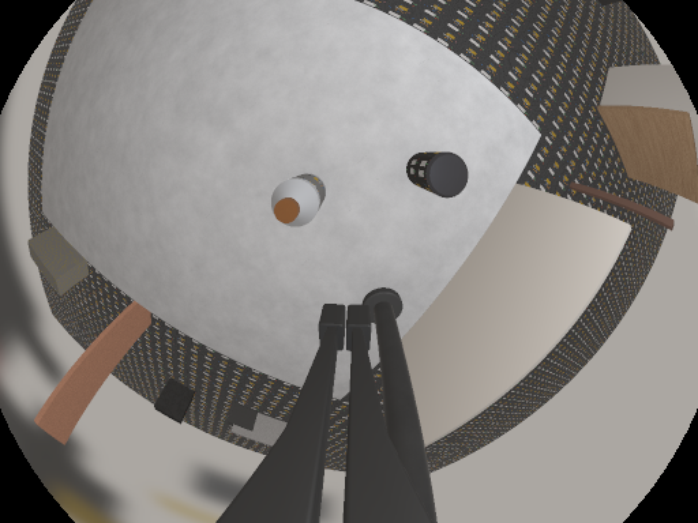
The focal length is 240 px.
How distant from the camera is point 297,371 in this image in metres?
0.627

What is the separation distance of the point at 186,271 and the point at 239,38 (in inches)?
21.27

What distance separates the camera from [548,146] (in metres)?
1.019

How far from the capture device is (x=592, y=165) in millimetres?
1022

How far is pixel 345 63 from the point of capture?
12.34 inches

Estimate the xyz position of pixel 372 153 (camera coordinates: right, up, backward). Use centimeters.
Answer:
(4.2, 19.3, -38.8)

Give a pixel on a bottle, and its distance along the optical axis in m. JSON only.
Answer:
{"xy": [301, 196], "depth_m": 0.290}

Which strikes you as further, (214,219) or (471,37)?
(471,37)

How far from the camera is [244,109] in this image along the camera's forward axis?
34.5 centimetres

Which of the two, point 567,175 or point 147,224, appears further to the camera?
point 567,175

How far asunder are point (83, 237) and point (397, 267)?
1022 millimetres

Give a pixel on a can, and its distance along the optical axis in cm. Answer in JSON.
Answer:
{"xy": [438, 173], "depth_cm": 28.8}

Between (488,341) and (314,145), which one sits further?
(488,341)

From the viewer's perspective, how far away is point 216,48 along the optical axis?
277mm

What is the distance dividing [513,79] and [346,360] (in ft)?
5.579

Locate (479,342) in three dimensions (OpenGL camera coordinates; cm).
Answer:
(43.4, -27.0, -67.1)

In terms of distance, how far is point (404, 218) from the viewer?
0.440m

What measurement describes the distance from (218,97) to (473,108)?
1.613ft

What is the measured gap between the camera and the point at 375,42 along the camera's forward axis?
0.293 m
